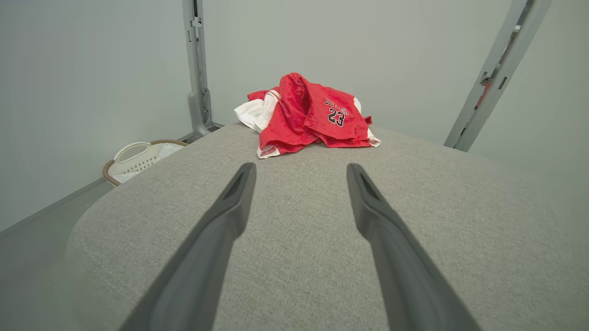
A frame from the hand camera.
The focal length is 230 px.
Which is the closer of the two, the surface at [486, 20] or the surface at [435, 198]?
the surface at [435, 198]
The surface at [129, 272] and the surface at [46, 268]: which one is nearer to the camera?
the surface at [129, 272]
Range to the surface at [487, 105]? [cm]
around 64.2 centimeters
How much distance separates the camera from the surface at [338, 89]? [cm]
around 77.6 centimeters
